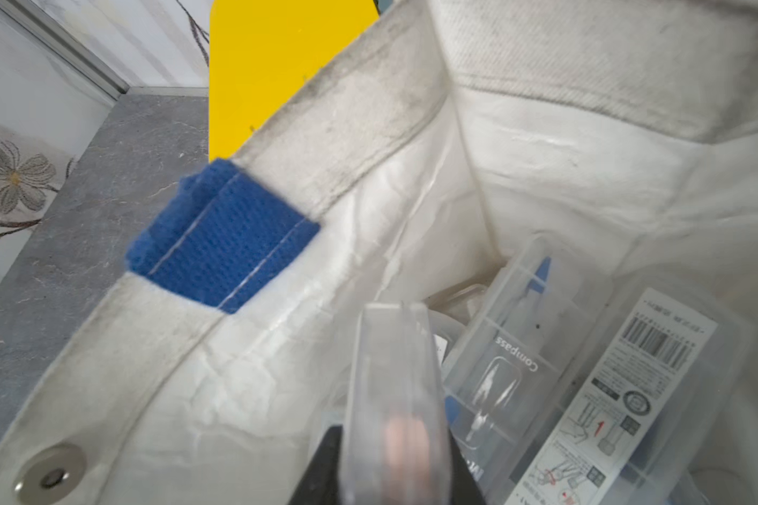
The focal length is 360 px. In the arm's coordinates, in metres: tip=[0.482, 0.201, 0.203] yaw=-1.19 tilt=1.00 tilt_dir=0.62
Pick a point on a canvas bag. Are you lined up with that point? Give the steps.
Canvas bag: pixel (656, 122)
Spot straight below the gripper: (381, 450)
Offset right in the picture: about 0.074 m
Offset up in the picture: about 0.061 m
Picture right, in the arm's axes = (cos(yaw), sin(yaw)) = (cos(-1.19), sin(-1.19)) = (0.372, -0.928)
Picture up, in the arm's axes = (-sin(yaw), cos(yaw)) = (0.928, 0.372)
Move = offset right * picture right + offset up * picture up = 0.074 * (0.372, -0.928) + 0.061 * (0.928, 0.372) = (0.084, -0.046) m
Target = tip + move = (0.482, 0.201) + (0.084, -0.046) = (0.566, 0.155) m
Length of the move = sqrt(0.084^2 + (-0.046)^2) = 0.096 m
Lined up (within 0.02 m)? 0.096 >= 0.02, so no
